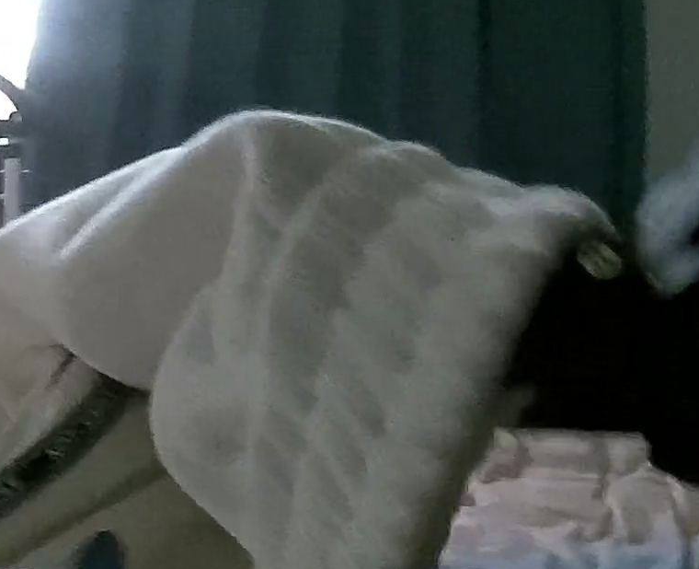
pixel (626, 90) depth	1.98m
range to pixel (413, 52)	1.72m
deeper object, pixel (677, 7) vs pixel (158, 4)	pixel (677, 7)
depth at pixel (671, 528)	0.47m
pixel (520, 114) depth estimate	1.83m
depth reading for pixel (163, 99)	1.54m
